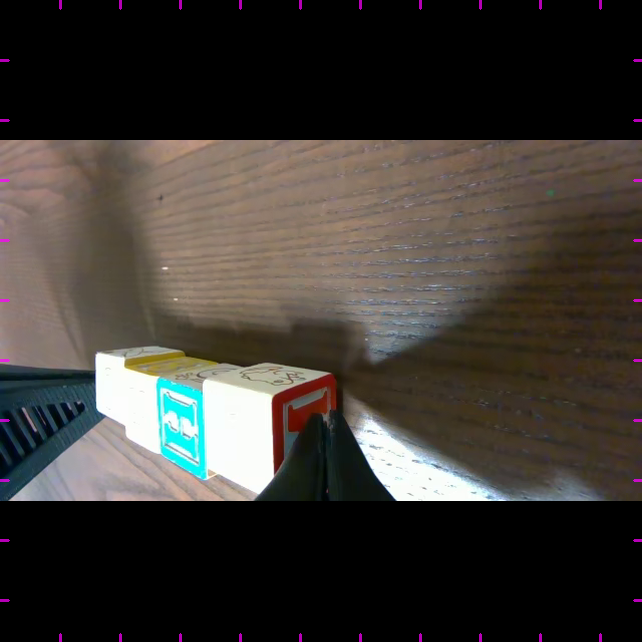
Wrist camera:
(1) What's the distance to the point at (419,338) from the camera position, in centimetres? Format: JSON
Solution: {"value_cm": 9.4}
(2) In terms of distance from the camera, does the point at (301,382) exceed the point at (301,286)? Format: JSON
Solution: {"value": false}
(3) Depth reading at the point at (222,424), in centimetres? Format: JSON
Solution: {"value_cm": 9.5}
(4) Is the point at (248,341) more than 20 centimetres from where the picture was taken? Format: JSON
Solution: {"value": false}
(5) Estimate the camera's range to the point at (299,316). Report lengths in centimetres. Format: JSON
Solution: {"value_cm": 11.8}
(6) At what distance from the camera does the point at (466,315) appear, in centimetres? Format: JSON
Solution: {"value_cm": 8.6}
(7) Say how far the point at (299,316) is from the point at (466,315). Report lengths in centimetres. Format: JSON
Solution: {"value_cm": 5.6}
